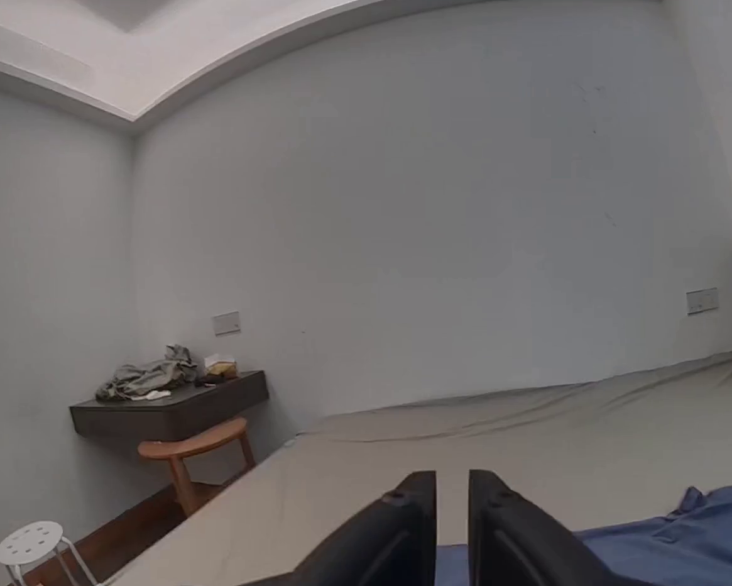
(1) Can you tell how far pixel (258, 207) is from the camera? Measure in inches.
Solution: 66.1 inches
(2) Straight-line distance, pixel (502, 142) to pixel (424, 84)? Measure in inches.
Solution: 17.9 inches
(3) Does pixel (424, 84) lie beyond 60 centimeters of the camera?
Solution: yes
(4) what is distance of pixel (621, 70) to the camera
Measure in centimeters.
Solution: 112.5 centimeters
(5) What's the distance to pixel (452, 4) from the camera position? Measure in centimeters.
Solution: 136.3 centimeters
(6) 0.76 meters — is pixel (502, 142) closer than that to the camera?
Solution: no
